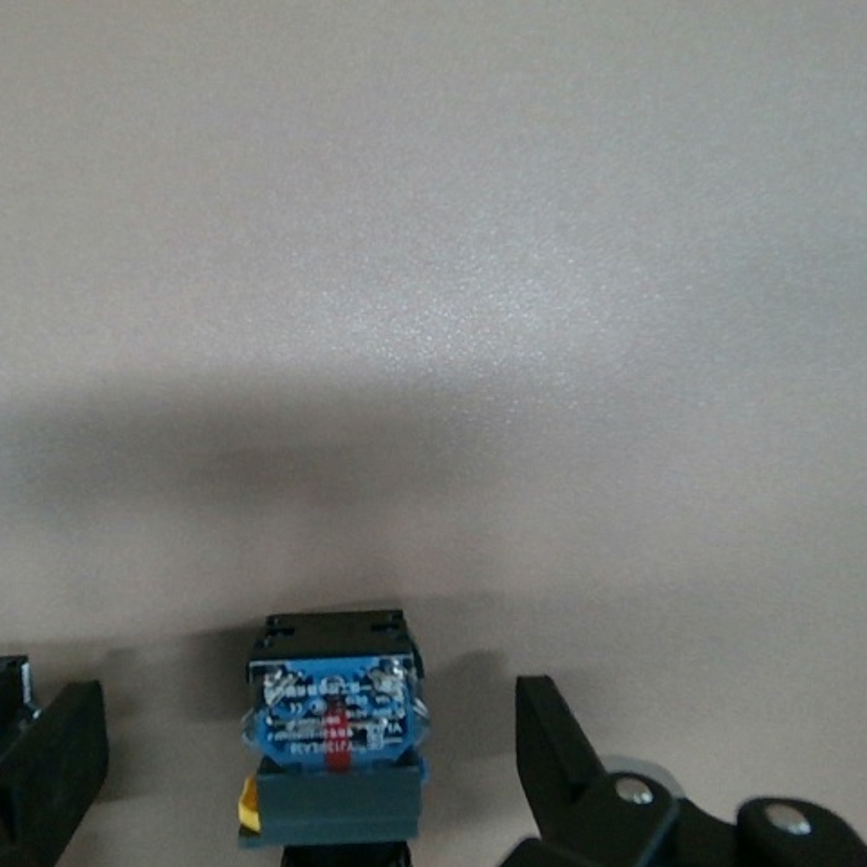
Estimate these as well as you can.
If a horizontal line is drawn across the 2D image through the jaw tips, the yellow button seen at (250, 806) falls below it.
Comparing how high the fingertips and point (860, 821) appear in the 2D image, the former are higher.
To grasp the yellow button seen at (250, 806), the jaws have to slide left.
